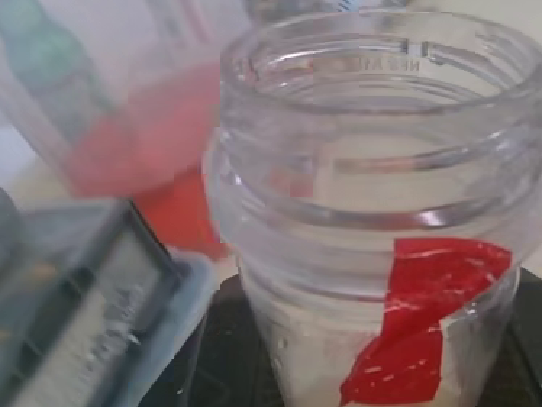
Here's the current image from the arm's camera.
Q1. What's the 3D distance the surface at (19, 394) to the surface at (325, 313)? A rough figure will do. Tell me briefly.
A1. Straight-line distance, the surface at (19, 394) to the surface at (325, 313): 0.23 m.

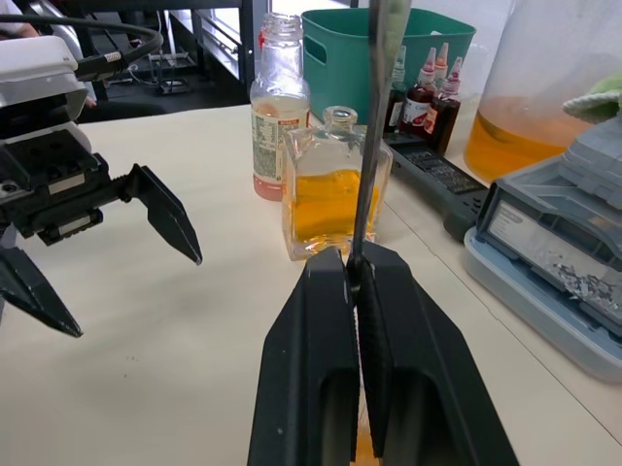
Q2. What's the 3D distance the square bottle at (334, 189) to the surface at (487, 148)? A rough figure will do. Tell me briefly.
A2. Straight-line distance, the square bottle at (334, 189) to the surface at (487, 148): 0.28 m.

